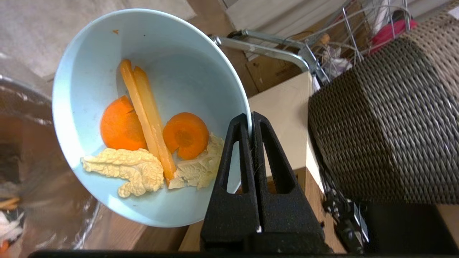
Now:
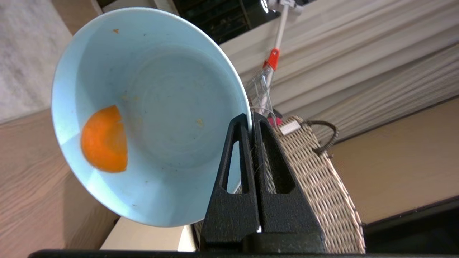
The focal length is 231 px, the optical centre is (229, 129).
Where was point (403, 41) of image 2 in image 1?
out of view
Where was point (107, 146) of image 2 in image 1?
moved
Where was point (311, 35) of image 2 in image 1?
out of view
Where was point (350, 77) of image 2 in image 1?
out of view
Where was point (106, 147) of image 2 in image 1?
moved
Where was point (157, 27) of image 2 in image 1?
moved
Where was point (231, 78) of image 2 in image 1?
moved
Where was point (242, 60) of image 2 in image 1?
out of view
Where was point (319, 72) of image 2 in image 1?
out of view
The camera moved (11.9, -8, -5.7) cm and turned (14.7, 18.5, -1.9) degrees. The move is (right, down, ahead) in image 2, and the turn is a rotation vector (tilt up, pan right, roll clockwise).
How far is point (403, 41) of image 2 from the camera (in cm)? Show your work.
Match in image 1: out of view, so can't triangulate
Depth ≈ 129.3 cm
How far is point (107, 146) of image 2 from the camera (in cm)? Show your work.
Match in image 1: it moved, so can't triangulate
Depth ≈ 16.6 cm
